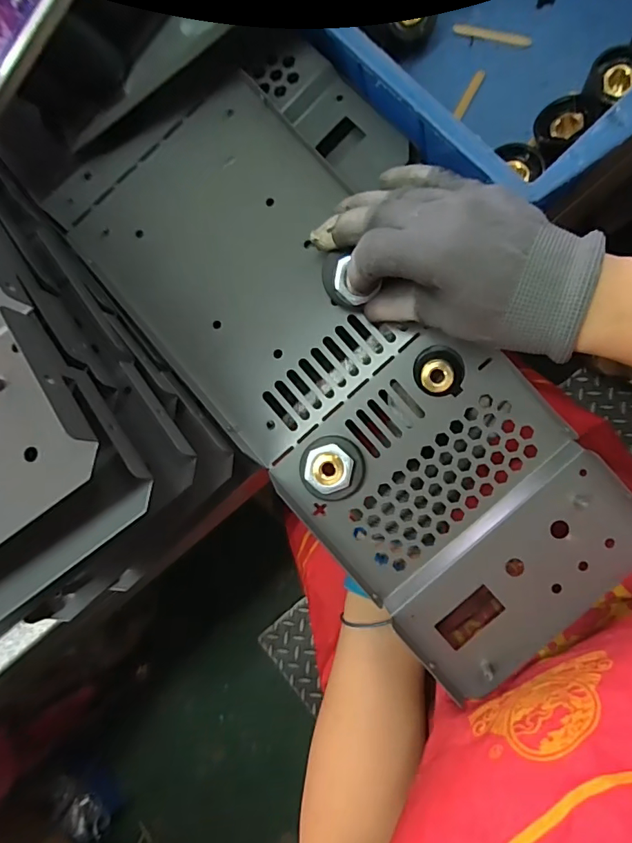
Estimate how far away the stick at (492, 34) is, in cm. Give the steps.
Edge pixels: (452, 28), (532, 43)
True size ≈ 5.6 cm
Size in pixels = √((532 - 452)² + (43 - 28)²) = 81 px
Focal length ≈ 490 px
Distance = focal length × true size / size in pixels = 490 × 5.6 / 81 = 33.9 cm
